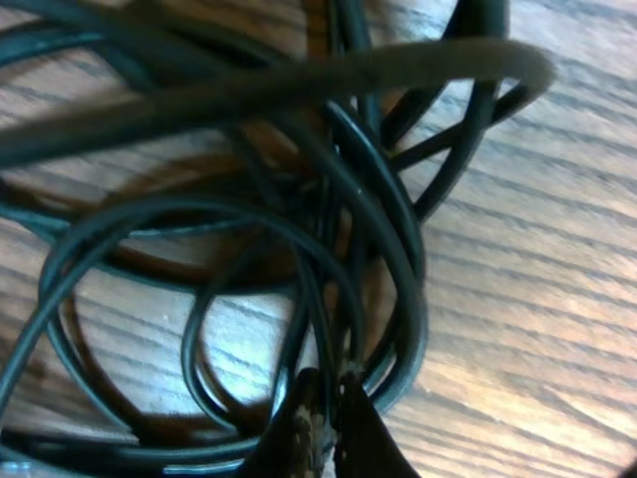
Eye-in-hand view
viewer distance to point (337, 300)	0.104 metres.
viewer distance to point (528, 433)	0.124 metres.
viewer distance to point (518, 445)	0.125 metres.
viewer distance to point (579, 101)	0.093 metres.
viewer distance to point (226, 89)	0.086 metres.
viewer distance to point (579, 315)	0.111 metres.
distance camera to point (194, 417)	0.116 metres.
